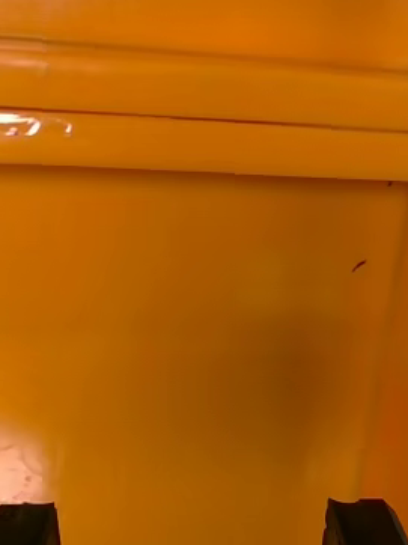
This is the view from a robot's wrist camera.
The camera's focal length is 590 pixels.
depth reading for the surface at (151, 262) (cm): 24.8
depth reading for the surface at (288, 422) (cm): 28.7
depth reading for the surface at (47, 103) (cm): 16.0
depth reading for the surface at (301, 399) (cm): 28.4
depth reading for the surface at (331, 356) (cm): 28.0
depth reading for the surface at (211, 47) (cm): 22.3
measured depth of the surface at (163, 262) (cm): 24.9
